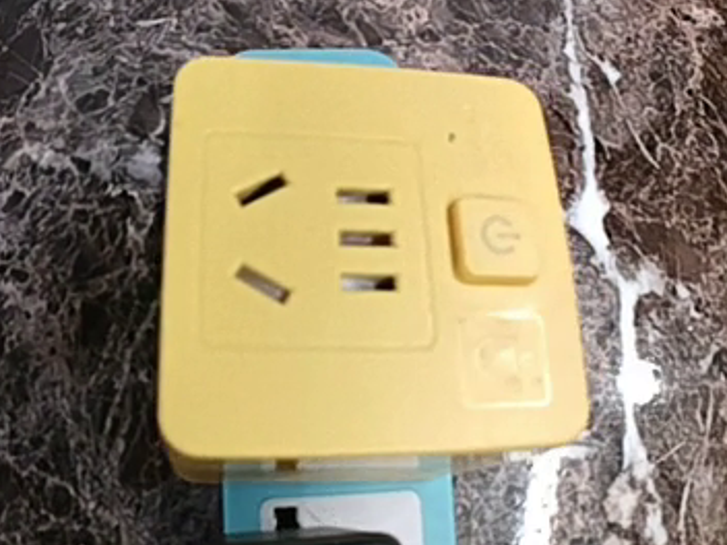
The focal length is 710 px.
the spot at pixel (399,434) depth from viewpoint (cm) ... 9.0
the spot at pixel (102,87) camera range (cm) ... 20.0
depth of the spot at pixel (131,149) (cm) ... 19.4
